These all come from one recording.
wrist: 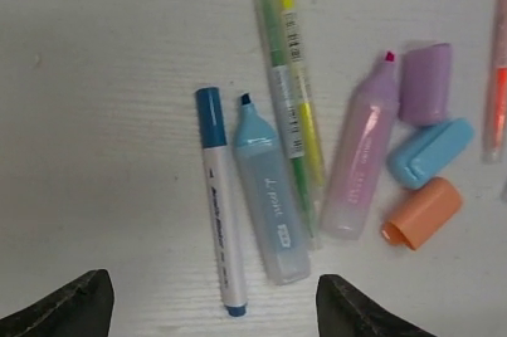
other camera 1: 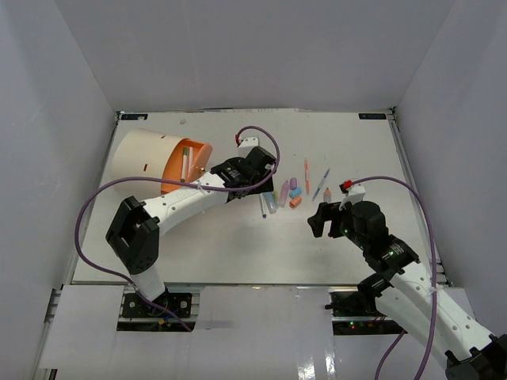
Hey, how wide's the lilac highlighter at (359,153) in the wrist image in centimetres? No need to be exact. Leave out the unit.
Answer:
3
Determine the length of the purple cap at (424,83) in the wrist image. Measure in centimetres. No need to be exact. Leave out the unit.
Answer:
4
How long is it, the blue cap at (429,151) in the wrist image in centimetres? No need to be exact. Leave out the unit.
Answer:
5
